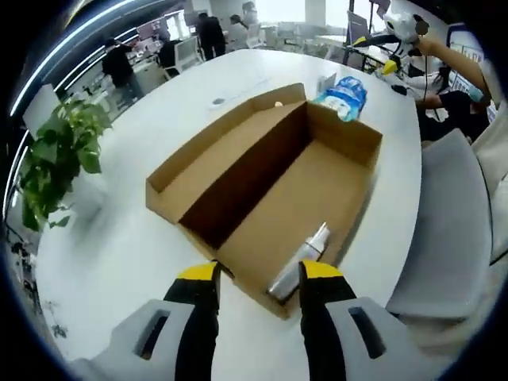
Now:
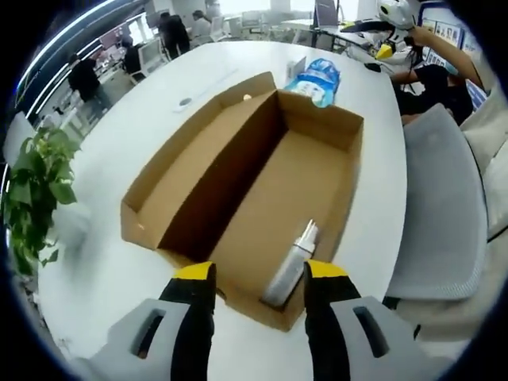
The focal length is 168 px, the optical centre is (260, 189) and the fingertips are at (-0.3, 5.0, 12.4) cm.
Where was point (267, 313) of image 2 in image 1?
[271, 303]
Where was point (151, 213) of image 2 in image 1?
[174, 194]
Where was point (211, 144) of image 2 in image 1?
[240, 142]
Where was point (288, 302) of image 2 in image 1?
[291, 296]
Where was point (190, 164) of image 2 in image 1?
[218, 157]
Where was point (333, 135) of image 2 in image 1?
[353, 148]
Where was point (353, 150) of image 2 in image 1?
[370, 164]
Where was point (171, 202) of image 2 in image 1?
[194, 188]
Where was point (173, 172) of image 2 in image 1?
[200, 163]
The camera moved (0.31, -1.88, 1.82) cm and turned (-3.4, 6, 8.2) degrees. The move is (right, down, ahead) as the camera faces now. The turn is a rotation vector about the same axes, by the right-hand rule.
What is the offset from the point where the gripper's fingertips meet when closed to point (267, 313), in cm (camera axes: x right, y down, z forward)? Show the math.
Same point in image 1: (271, 303)
Lens distortion: too large to triangulate
Estimated depth ≈ 13.2 cm
Right of the camera ≈ 0.7 cm
Down from the camera ≈ 12.3 cm
Offset = (right, down, depth) − fingertips = (0.7, 12.3, 13.2) − (-0.3, 5.0, 12.4) = (1.0, 7.3, 0.8) cm
If I closed now, would that point be between the fingertips? no
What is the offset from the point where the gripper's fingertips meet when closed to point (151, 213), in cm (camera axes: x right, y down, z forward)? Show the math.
Same point in image 1: (174, 194)
Lens distortion: too large to triangulate
Estimated depth ≈ 19.7 cm
Right of the camera ≈ -15.2 cm
Down from the camera ≈ 3.5 cm
Offset = (right, down, depth) − fingertips = (-15.2, 3.5, 19.7) − (-0.3, 5.0, 12.4) = (-14.9, -1.5, 7.3) cm
If I closed now, would that point be between the fingertips? no
